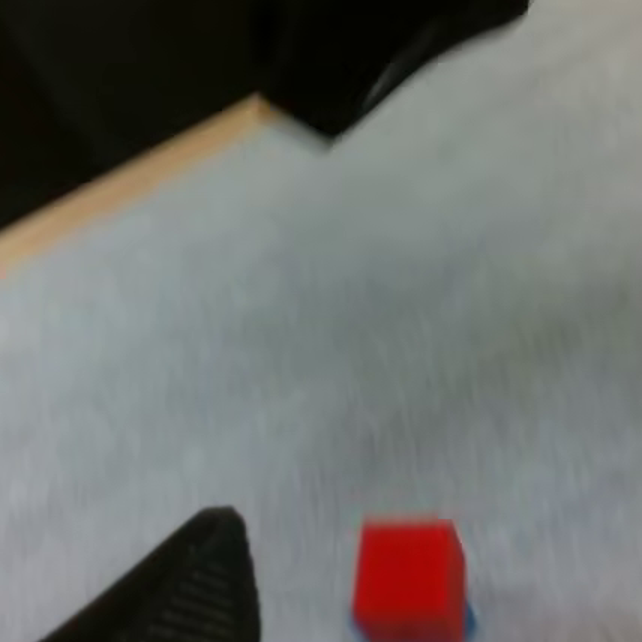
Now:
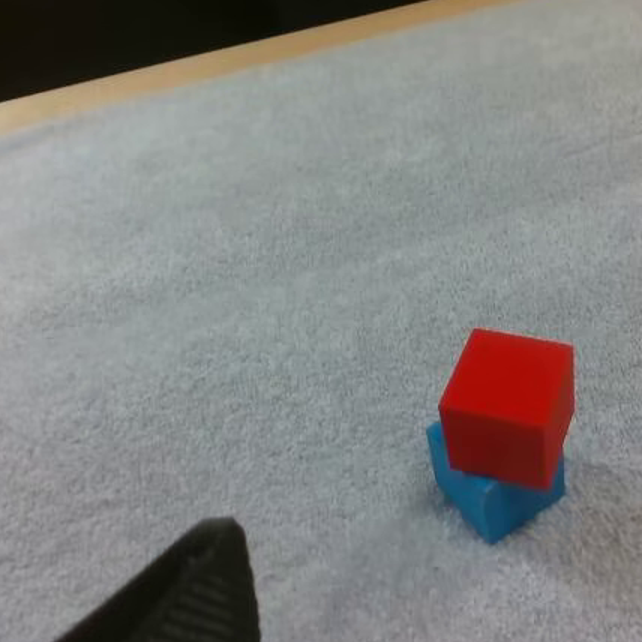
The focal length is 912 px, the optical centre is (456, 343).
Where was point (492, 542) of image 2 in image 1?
out of view
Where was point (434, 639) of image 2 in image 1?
out of view
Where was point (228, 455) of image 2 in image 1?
out of view
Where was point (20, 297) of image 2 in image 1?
out of view
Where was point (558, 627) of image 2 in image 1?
out of view
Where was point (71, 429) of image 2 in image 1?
out of view
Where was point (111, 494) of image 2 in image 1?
out of view
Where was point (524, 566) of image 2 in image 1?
out of view
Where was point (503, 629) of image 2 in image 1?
out of view
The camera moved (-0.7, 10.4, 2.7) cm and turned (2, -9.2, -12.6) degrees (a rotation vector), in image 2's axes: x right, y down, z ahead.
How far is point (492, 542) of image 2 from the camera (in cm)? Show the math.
In image 1: out of view, so can't triangulate
Depth: about 26.5 cm
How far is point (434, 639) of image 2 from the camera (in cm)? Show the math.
In image 1: out of view, so can't triangulate
Depth: about 24.5 cm
